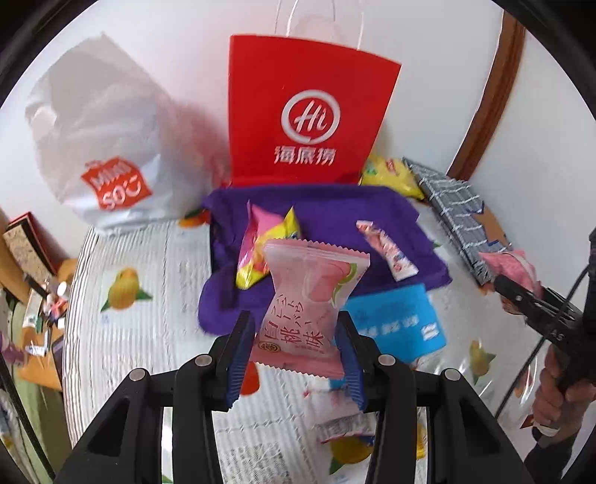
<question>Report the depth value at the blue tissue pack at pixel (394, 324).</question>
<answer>about 8.4in</answer>
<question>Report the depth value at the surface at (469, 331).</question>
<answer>about 11.1in</answer>
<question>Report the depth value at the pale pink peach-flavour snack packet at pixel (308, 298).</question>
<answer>about 4.2in</answer>
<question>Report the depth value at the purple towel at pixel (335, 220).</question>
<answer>about 14.7in</answer>
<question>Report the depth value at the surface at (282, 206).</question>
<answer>about 14.6in</answer>
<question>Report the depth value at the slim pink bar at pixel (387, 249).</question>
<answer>about 12.5in</answer>
